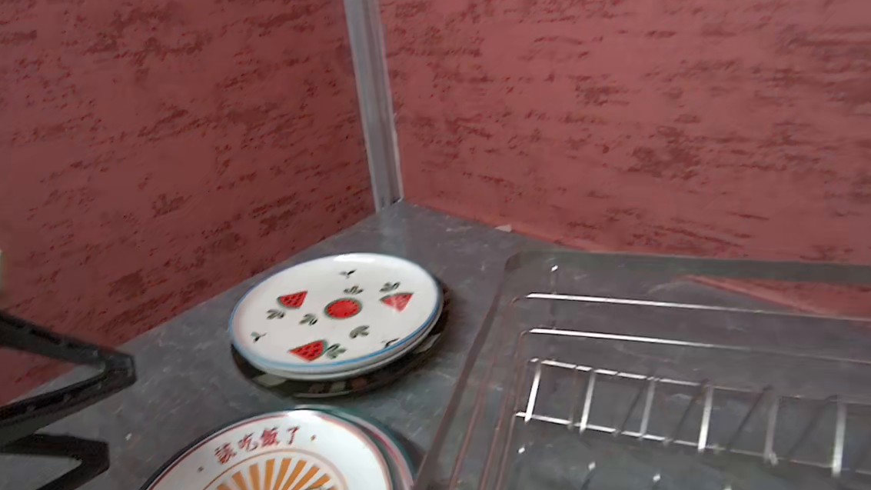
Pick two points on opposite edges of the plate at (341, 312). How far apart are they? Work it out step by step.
Actual span ≈ 20.6 cm
Opposite edges: (230, 333), (441, 298)
Span in the image = √((441 - 230)² + (333 - 298)²) = 214 px
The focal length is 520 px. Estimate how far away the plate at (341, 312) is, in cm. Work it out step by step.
Depth = focal length × actual span / span in the image = 520 × 20.6 / 214 = 50.1 cm
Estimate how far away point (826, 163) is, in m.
0.44
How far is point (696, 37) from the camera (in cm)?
47.2
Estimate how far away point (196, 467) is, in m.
0.38
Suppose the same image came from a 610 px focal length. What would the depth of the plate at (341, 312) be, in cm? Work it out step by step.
Depth = focal length × actual span / span in the image = 610 × 20.6 / 214 = 58.7 cm
